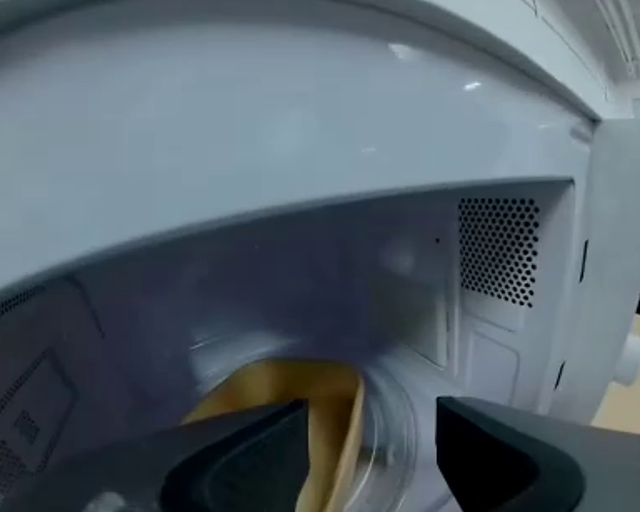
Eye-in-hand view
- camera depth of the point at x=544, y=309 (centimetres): 8.8
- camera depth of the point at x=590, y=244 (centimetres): 8.3
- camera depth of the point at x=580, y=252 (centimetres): 8.0
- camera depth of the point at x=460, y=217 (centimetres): 13.0
